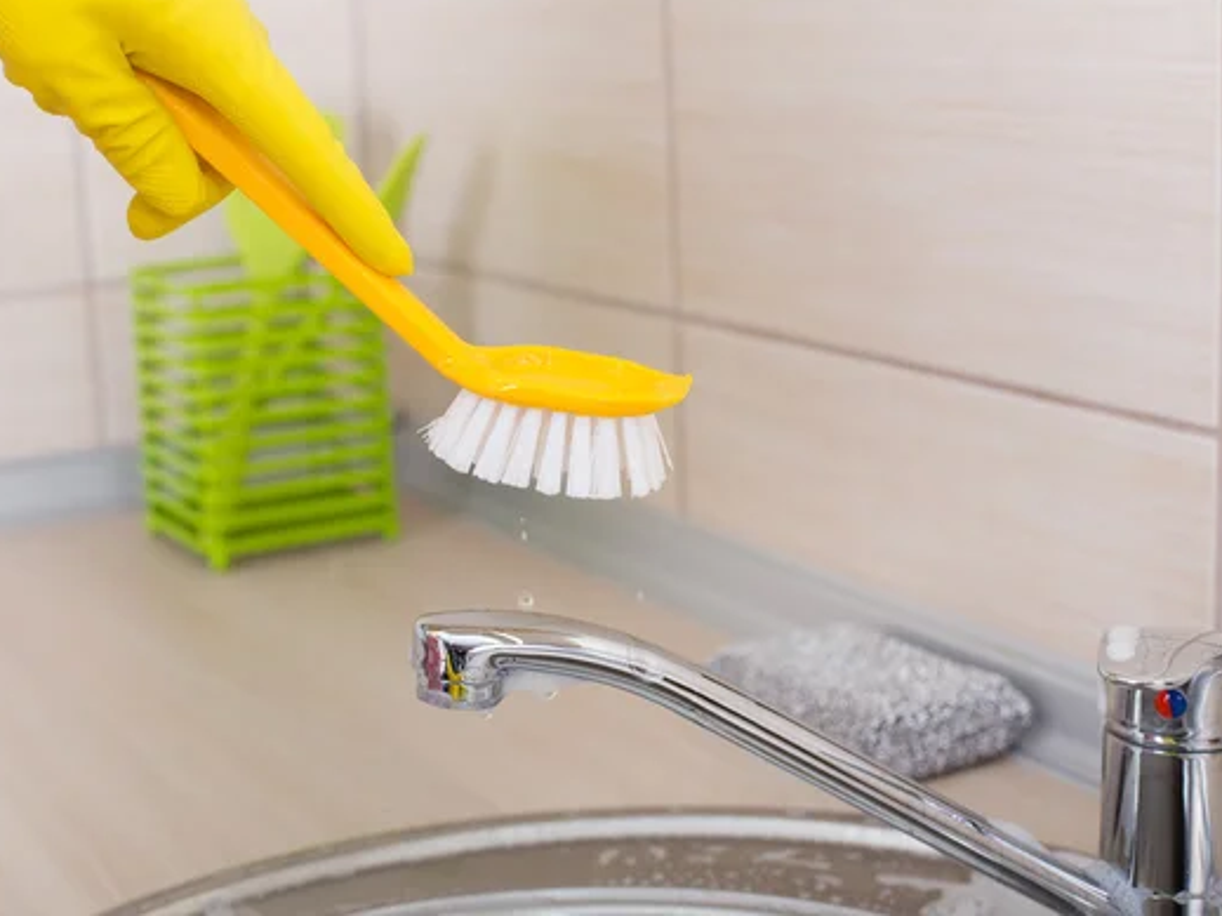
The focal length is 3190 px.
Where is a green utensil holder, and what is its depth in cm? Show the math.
Pixel: (264, 394)
Opposite edges: (255, 554), (269, 220)
Apparent span = sqrt((269 - 255)^2 + (554 - 220)^2) = 334 px
Real span ≈ 16.8 cm
Distance = focal length * real span / apparent span = 3190 * 16.8 / 334 = 160.5 cm
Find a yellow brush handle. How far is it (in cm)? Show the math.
Pixel: (304, 222)
Opposite edges: (140, 74), (457, 356)
Apparent span = sqrt((457 - 140)^2 + (356 - 74)^2) = 424 px
Real span ≈ 13.6 cm
Distance = focal length * real span / apparent span = 3190 * 13.6 / 424 = 102.3 cm
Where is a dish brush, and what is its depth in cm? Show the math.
Pixel: (495, 385)
Opposite edges: (142, 78), (651, 493)
Apparent span = sqrt((651 - 142)^2 + (493 - 78)^2) = 657 px
Real span ≈ 20.8 cm
Distance = focal length * real span / apparent span = 3190 * 20.8 / 657 = 101.0 cm
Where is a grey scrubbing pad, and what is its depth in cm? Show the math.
Pixel: (881, 695)
Opposite edges: (716, 655), (1023, 733)
Apparent span = sqrt((1023 - 716)^2 + (733 - 655)^2) = 317 px
Real span ≈ 12.3 cm
Distance = focal length * real span / apparent span = 3190 * 12.3 / 317 = 123.8 cm
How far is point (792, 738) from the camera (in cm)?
95.4
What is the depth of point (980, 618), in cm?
128.4
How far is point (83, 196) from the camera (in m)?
1.691
